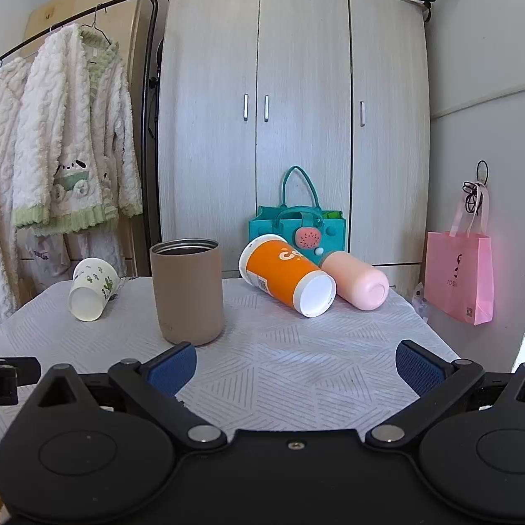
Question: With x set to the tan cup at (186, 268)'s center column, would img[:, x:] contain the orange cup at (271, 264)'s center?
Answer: yes

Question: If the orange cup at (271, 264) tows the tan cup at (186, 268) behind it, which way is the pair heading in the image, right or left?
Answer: right

